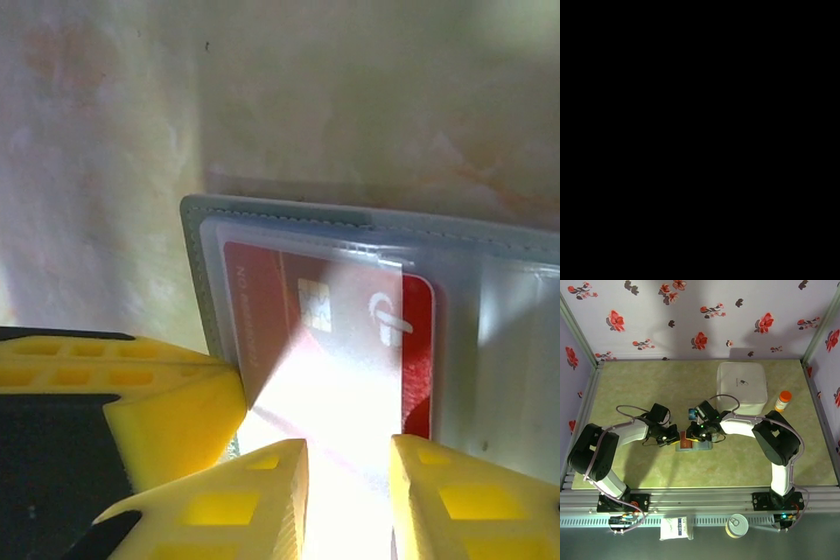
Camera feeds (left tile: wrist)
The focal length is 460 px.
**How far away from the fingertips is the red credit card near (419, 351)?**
roughly 0.028 meters

